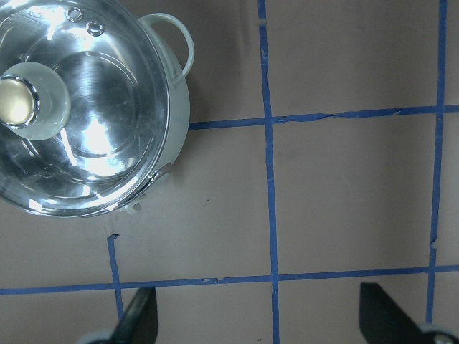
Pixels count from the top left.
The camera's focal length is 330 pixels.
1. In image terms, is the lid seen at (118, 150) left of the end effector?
Yes.
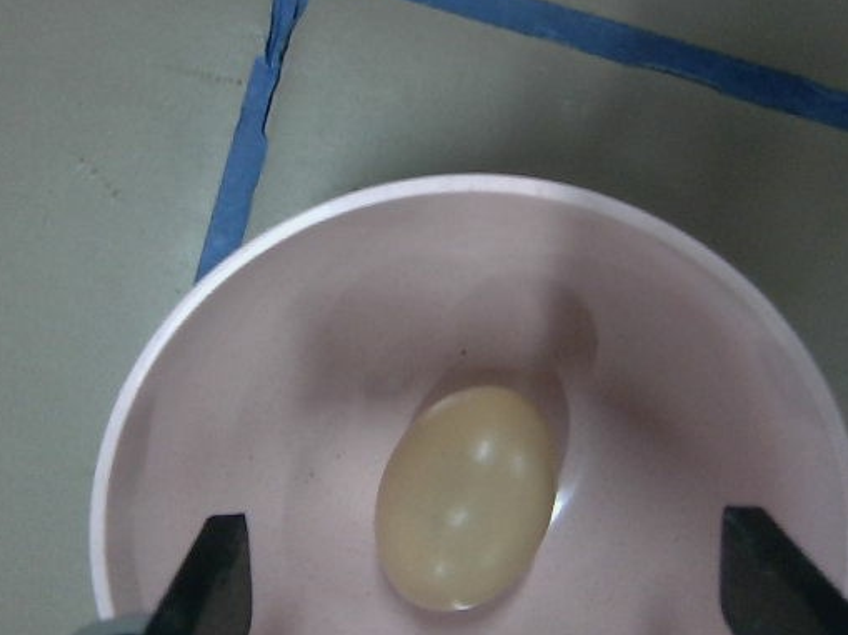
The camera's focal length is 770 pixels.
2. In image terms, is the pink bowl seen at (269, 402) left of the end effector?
Yes.
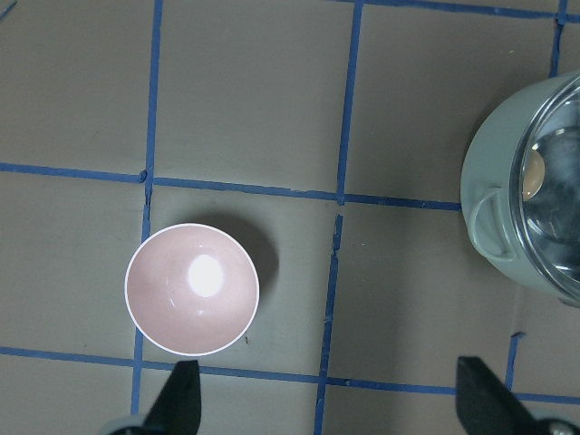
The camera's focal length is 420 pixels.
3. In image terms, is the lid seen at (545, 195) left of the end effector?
No.
